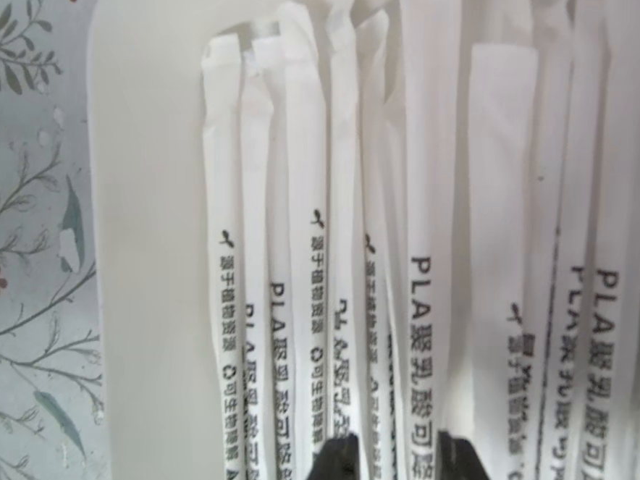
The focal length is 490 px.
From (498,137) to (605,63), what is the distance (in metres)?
0.030

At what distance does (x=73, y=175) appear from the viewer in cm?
21.2

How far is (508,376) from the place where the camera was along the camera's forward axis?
127 mm

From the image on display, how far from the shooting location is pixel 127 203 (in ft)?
0.496

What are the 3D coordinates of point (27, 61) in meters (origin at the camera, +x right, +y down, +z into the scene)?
(-0.118, -0.070, 0.216)

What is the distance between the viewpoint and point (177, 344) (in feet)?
0.557

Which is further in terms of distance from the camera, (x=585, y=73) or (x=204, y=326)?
(x=204, y=326)

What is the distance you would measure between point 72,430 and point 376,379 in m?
0.148

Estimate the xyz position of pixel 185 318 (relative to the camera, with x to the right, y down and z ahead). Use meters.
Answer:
(-0.042, 0.023, 0.170)

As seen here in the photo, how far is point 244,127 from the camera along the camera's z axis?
0.156m

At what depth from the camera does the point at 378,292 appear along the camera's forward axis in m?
0.142

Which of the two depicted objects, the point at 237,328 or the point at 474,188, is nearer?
the point at 474,188

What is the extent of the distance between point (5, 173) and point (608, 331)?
0.793 feet

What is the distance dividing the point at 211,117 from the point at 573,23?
109 mm

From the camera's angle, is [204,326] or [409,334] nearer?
[409,334]

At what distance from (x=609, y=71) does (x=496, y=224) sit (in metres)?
0.044

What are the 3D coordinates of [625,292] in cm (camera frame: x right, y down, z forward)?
(7.4, 1.2, 10.9)

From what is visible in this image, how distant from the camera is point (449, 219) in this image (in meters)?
0.127

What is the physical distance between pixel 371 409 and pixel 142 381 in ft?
0.230

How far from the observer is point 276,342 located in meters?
0.165

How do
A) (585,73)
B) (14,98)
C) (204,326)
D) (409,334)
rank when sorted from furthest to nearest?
(14,98) > (204,326) > (409,334) > (585,73)

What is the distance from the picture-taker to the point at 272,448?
0.552 feet

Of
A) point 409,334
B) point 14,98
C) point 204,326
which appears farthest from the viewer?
point 14,98
